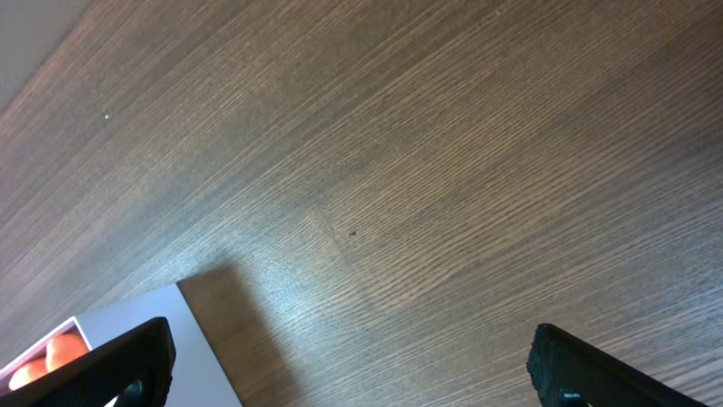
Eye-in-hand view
Input: Along the approach axis only, how far from the fingertips to the orange toy seen at x=26, y=371? (Unit: cm)
Output: 12.6 cm
Input: To line the hand up with the orange toy seen at x=26, y=371, how far left or right, and how far up or down? (Unit: cm)
Output: left 25.4 cm, down 16.2 cm
